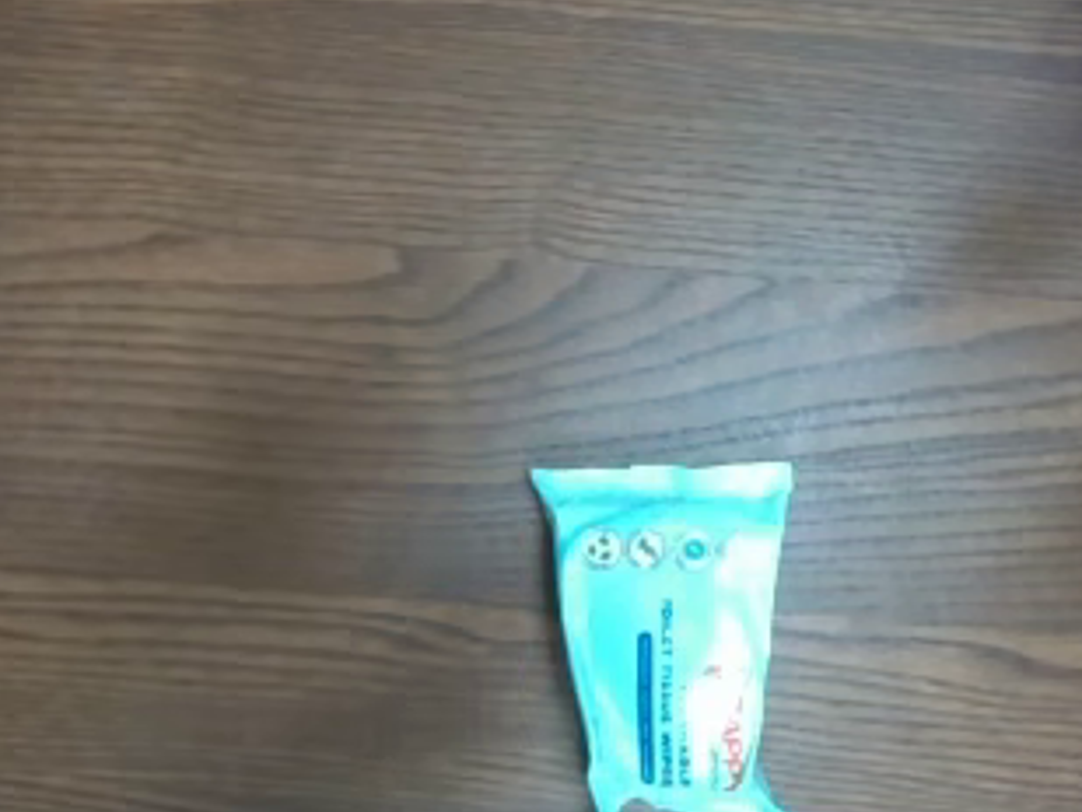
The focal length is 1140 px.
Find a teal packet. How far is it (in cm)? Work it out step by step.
Pixel: (663, 530)
Opposite edges: (661, 465), (668, 808)
Size in the image = sqrt((668 - 661)^2 + (808 - 465)^2) = 343 px
Physical size: about 11.5 cm
Distance from the camera = focal length * physical size / size in the image = 1140 * 11.5 / 343 = 38.2 cm
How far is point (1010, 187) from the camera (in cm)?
41.1
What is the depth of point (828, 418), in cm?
40.7
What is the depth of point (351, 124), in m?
0.401
